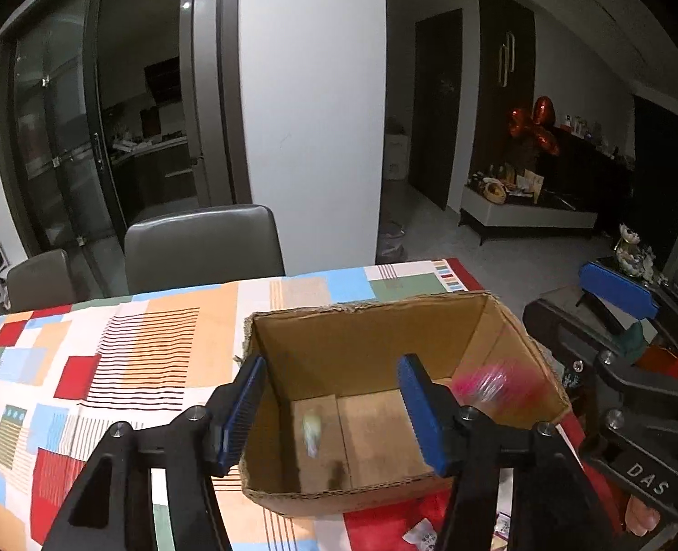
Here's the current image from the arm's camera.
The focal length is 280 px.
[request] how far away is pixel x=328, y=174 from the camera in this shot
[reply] around 1.181 m
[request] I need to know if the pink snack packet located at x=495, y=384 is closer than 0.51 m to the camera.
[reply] yes
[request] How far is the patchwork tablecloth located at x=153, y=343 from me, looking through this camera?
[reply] around 0.372 m
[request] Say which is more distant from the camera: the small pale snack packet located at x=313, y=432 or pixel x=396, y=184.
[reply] pixel x=396, y=184
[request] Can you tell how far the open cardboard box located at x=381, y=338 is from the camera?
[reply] around 0.254 m
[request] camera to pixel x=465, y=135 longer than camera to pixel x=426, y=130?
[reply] no
